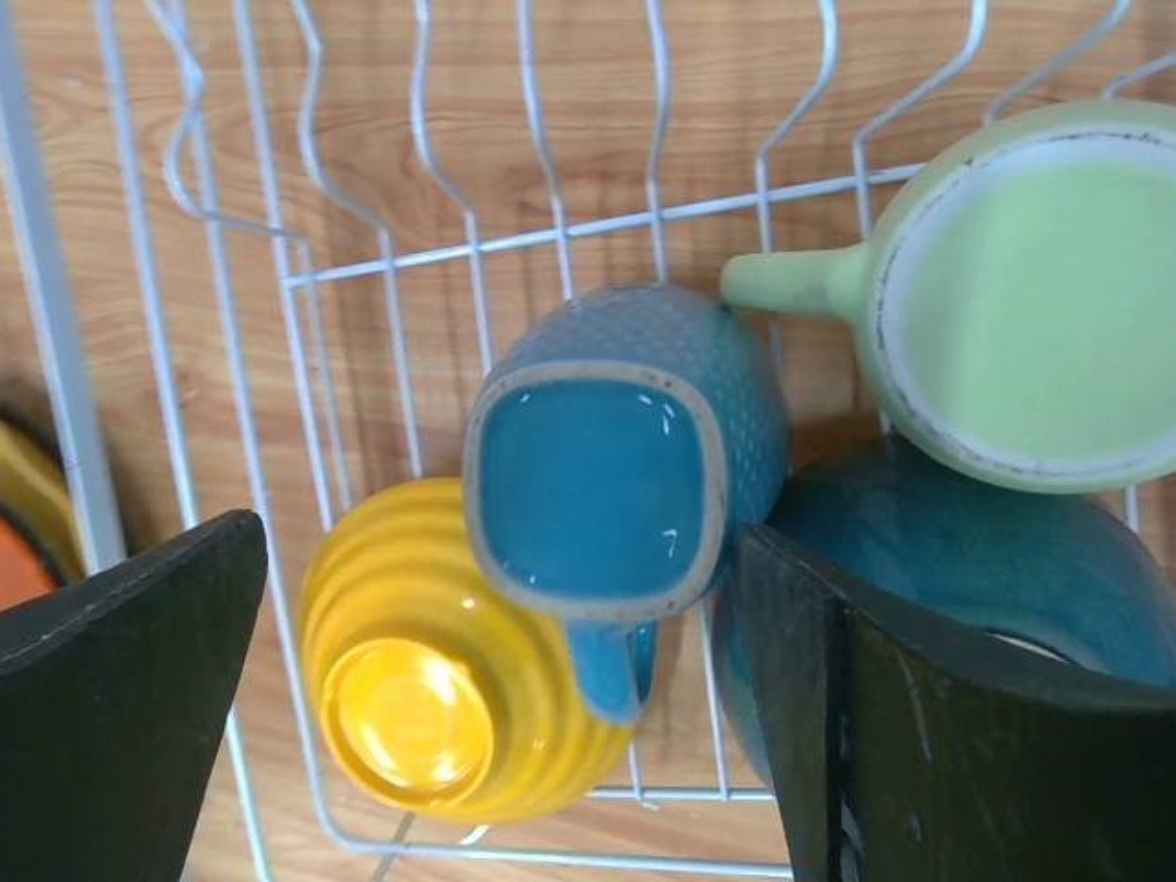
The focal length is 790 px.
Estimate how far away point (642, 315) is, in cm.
16.9
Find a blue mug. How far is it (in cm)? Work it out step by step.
Position in the image: (627, 421)
Edge pixels: (479, 396), (723, 550)
Span in pixels = sqrt((723 - 479)^2 + (550 - 396)^2) = 289 px
Actual span: about 5.3 cm
Depth = focal length * actual span / span in pixels = 790 * 5.3 / 289 = 14.5 cm
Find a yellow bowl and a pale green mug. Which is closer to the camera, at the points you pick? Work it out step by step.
Yellow bowl: at (465, 735), depth: about 22.6 cm
Pale green mug: at (1066, 293), depth: about 12.4 cm
Comparison: 12.4 < 22.6
Closer to the camera: pale green mug
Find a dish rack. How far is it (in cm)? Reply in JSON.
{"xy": [394, 243], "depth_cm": 29.1}
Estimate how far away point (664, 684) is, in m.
0.288
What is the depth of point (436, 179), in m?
0.283
